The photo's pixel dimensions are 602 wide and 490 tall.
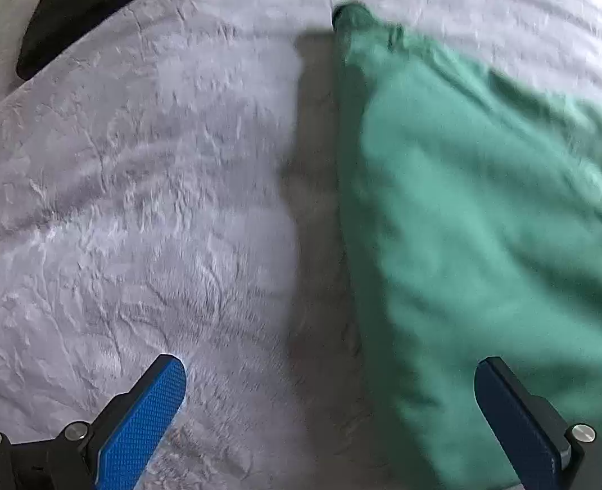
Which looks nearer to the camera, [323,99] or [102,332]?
[102,332]

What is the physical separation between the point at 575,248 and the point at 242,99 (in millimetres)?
285

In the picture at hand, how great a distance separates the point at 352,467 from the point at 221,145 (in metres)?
0.26

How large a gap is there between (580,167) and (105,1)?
573 mm

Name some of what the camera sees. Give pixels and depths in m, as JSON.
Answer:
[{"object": "lilac plush blanket", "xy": [100, 211], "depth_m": 0.259}, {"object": "green garment", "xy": [488, 234], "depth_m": 0.185}]

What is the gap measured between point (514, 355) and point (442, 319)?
0.163ft

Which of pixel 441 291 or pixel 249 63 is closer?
pixel 441 291

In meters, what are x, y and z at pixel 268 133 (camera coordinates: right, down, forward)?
(-0.027, -0.091, 0.271)

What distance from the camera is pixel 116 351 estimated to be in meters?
0.22

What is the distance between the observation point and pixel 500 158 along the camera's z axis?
19.6 centimetres

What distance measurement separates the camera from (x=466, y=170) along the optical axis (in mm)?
196

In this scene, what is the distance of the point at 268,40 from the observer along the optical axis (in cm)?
30.2

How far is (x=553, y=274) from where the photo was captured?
174 mm

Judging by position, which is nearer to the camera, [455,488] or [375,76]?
[455,488]

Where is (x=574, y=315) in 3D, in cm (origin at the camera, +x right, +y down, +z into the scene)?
(17.1, 4.4, 16.4)

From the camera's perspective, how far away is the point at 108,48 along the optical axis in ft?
1.04

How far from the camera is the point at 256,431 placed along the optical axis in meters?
0.20

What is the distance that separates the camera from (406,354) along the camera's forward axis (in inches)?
6.42
